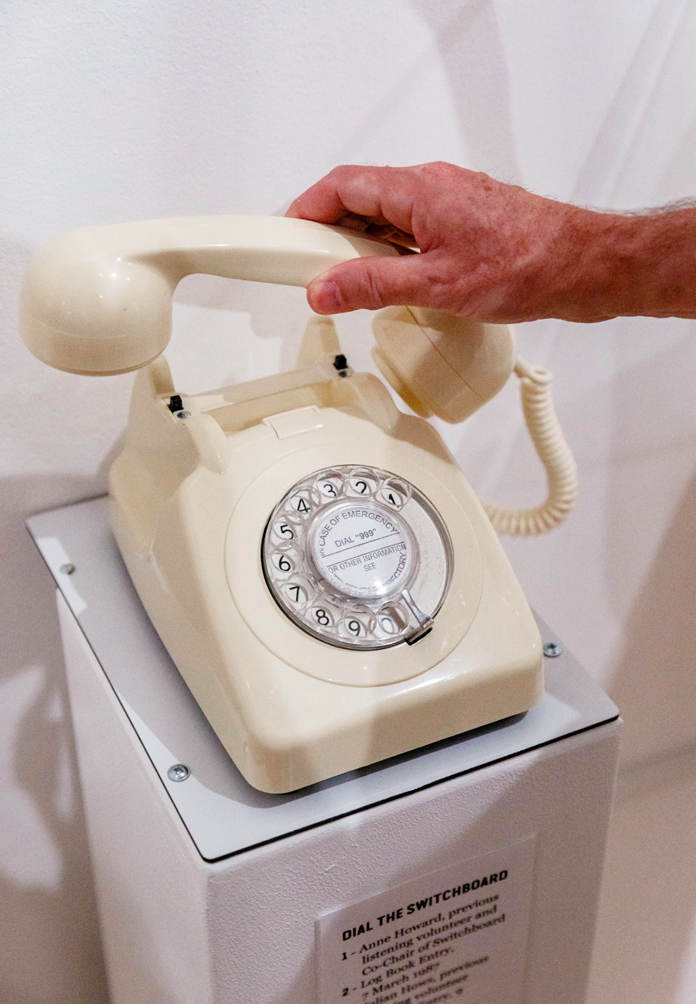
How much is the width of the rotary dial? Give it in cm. 7.6 cm
